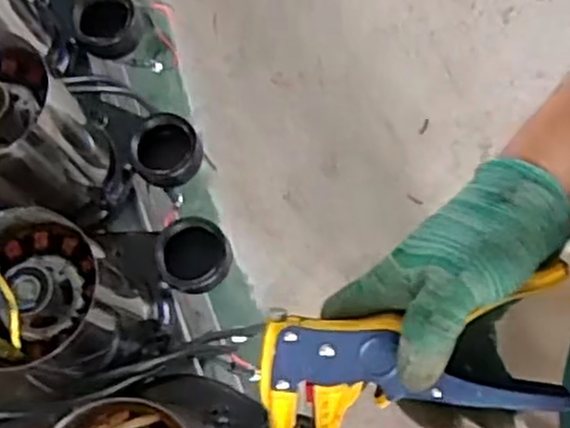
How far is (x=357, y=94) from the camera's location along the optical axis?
148.4 cm

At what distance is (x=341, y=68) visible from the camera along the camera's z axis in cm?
149.3

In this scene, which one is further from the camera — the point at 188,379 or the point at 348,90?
the point at 348,90

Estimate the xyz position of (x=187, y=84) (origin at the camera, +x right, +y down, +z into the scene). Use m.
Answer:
(-0.191, -0.258, 1.471)

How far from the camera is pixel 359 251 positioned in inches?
54.93

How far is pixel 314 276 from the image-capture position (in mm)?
1377

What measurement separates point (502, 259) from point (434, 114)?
1164 millimetres

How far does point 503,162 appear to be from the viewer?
37.4 cm

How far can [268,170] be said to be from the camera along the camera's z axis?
4.661 feet

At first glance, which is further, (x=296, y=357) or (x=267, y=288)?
(x=267, y=288)

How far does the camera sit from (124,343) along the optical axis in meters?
0.56

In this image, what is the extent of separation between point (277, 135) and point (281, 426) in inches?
42.55

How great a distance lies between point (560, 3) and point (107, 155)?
1.25m

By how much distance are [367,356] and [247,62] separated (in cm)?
116.2

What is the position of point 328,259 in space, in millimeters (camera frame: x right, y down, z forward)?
(85, 84, 1386)

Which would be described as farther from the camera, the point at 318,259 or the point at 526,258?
the point at 318,259

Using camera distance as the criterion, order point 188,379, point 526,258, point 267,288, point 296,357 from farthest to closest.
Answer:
1. point 267,288
2. point 188,379
3. point 296,357
4. point 526,258

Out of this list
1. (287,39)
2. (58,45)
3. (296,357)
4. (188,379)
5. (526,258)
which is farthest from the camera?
(287,39)

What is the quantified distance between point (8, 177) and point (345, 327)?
10.05 inches

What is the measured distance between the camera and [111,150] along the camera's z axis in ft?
2.02

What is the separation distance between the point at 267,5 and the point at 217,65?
18.2 centimetres

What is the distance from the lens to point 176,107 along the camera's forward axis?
1.50 metres

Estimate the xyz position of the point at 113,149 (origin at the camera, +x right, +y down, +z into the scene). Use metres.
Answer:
(-0.140, -0.055, 0.620)
